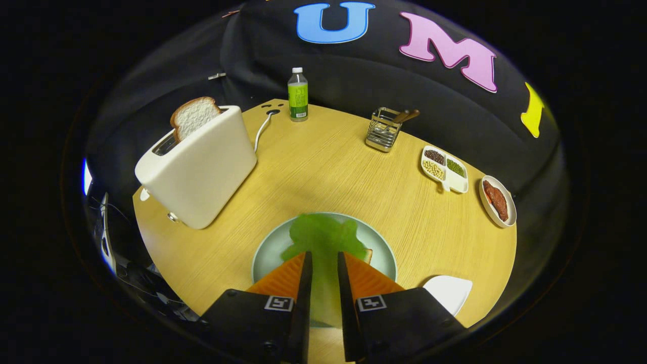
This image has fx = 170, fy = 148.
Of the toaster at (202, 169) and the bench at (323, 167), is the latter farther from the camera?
yes
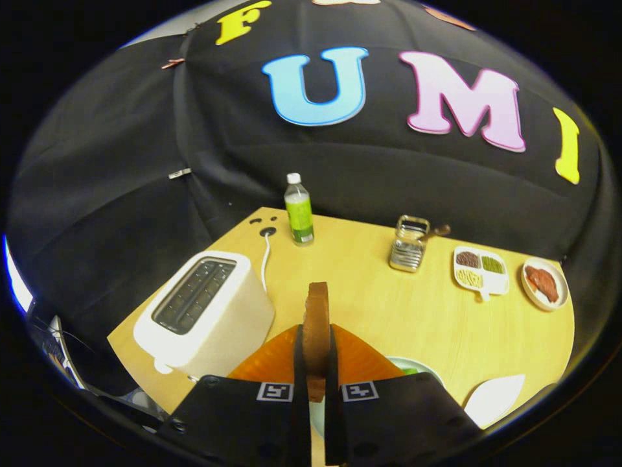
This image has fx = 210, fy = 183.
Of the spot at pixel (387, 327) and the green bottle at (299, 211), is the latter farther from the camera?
yes
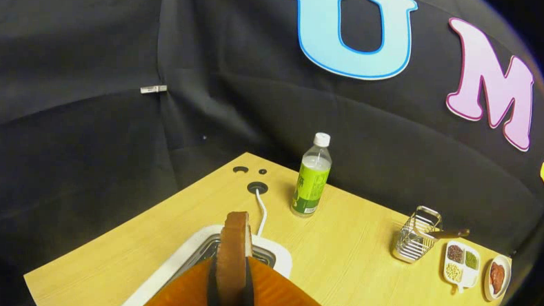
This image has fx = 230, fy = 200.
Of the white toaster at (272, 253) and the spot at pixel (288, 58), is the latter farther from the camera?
yes
